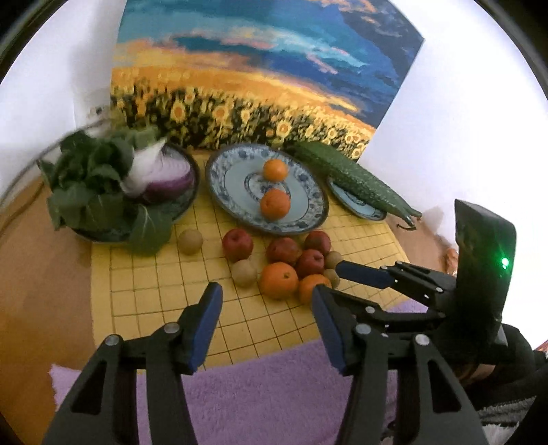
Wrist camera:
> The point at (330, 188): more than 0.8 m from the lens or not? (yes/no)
No.
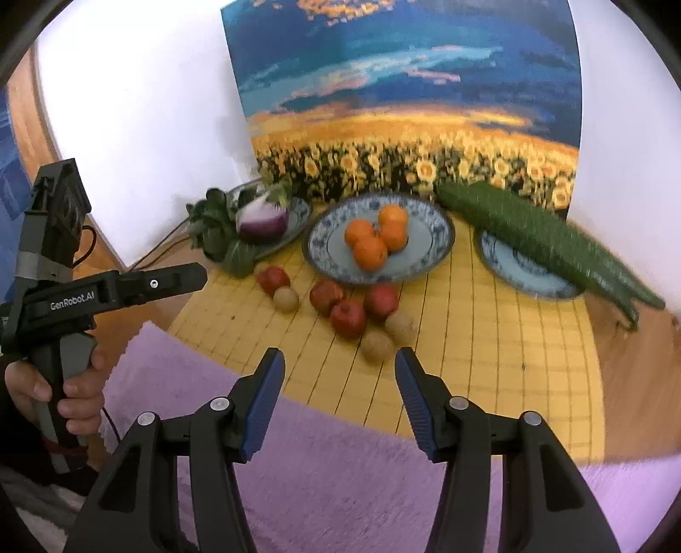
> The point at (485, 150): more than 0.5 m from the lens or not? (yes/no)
No.
